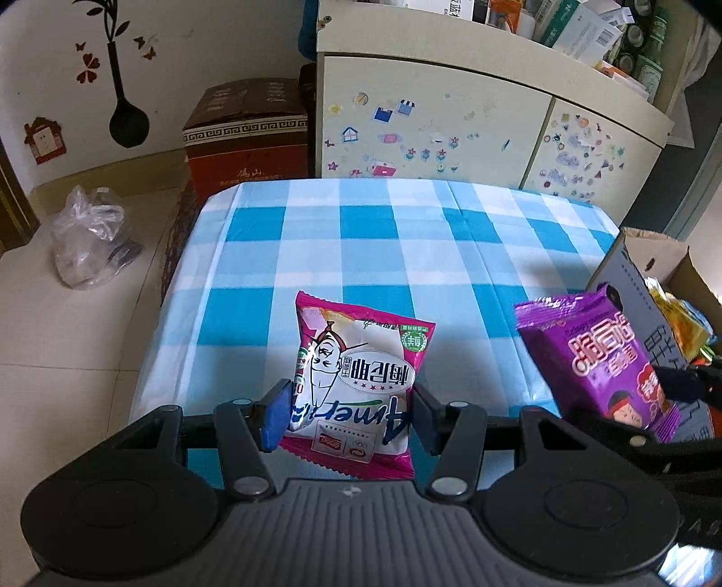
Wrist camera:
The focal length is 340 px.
Looking at this photo, would you say the pink-and-white snack packet @ column 356, row 384 is nearer to the camera than the blue-checked counter @ column 361, row 244? Return a boolean. True
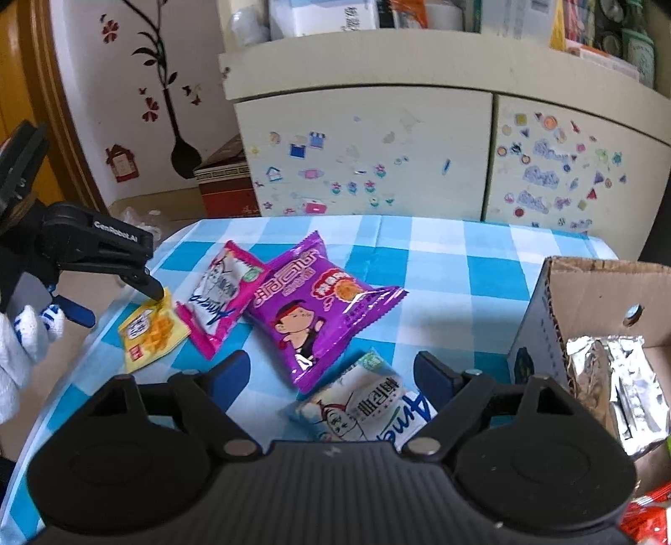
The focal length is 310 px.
Looking at this photo, would you say the cardboard box @ column 587, row 273 is nearer to the camera than the surface at column 531, row 153? Return a boolean. True
